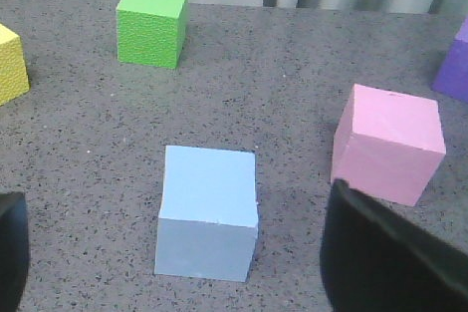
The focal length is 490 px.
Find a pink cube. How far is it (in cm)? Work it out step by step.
Position in the image: (389, 150)
Endpoints: (336, 131), (442, 158)
Span in the image = sqrt((442 - 336)^2 + (158 - 131)^2) = 109 px
True span ≈ 7.9 cm
Distance from the camera = focal length * true span / span in the image = 490 * 7.9 / 109 = 35.5 cm
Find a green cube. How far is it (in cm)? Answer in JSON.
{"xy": [152, 8], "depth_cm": 46.3}
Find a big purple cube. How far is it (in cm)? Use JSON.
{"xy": [465, 76], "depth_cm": 46.1}
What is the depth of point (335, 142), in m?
0.41
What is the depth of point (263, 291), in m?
0.32
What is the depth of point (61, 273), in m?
0.32
